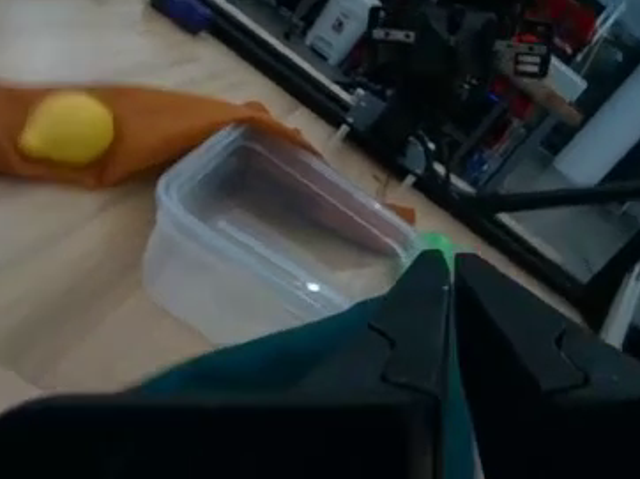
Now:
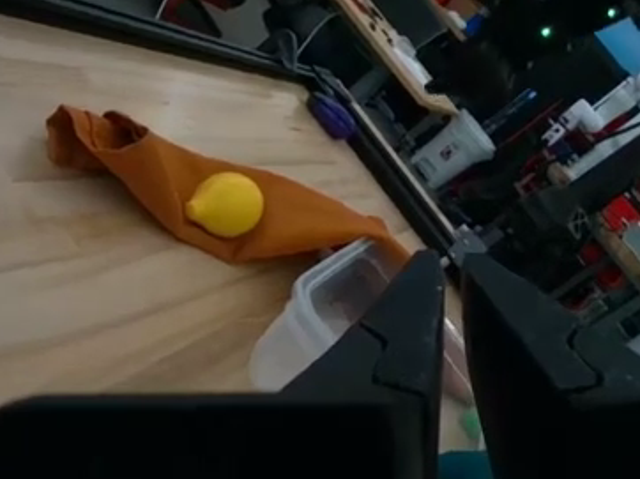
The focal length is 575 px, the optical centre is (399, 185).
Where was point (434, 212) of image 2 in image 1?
[323, 85]
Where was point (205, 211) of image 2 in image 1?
[44, 142]
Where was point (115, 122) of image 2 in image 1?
out of view
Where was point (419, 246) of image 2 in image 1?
[316, 123]
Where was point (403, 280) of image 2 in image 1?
on the gripper
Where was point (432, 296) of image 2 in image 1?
on the gripper
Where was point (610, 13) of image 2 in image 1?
out of view
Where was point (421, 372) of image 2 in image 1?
on the gripper
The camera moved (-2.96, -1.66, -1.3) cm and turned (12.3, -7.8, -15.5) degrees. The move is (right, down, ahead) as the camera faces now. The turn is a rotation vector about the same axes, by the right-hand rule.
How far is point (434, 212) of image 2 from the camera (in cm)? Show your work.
Match in image 1: (323, 85)
Lens distortion: small
Corrected for the turn = (323, 85) rotated by (-12.3, 7.8, 15.5) degrees = (414, 203)
Parallax in x = 414 − 434 = -20 px
Pixels from centre = 414 − 399 = 15 px
Depth = (focal length × move right − pixels from centre × move ahead) / parallax = (575 × (-2.96) − 15 × (-1.3)) / (-20) = (-1702 − (-19.5)) / (-20) = -1682.5 / (-20) = 84.1 cm
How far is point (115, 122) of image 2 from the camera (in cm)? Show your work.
Match in image 1: out of view, so can't triangulate
Estimated depth ≈ 34.0 cm
